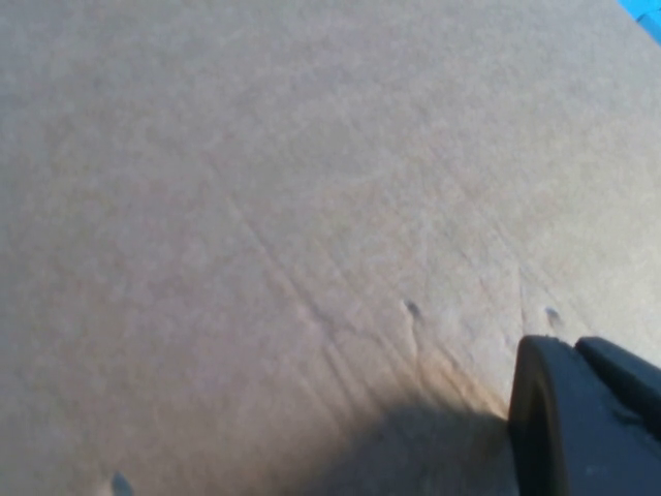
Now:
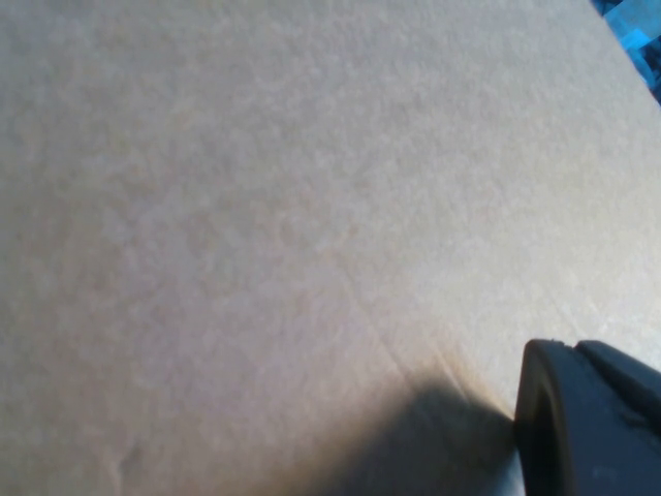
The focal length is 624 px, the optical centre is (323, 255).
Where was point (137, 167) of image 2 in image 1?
[204, 320]
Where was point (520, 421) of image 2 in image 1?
on the gripper
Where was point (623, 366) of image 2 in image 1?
on the gripper
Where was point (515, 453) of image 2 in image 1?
on the gripper
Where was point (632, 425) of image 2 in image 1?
on the gripper
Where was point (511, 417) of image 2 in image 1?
on the gripper
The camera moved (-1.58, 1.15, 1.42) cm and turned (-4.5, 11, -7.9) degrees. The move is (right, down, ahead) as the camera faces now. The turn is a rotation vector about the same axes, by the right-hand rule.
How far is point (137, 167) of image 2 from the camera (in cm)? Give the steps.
In image 1: (204, 320)
Lens distortion: small
Without the rotation = (204, 320) rotated by (4.5, -11, 7.9) degrees = (70, 247)
Disparity in y = 247 − 167 = 80 px
Pixels from centre = 247 − 255 = -8 px
Depth = (focal length × move down − pixels from centre × move ahead) / disparity = (624 × 1.15 − (-8) × 1.42) / 80 = (717.6 − (-11.36)) / 80 = 728.96 / 80 = 9.1 cm
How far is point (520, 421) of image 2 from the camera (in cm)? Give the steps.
In image 1: it moves with the camera, so can't triangulate
Depth by eye ≈ 11.4 cm
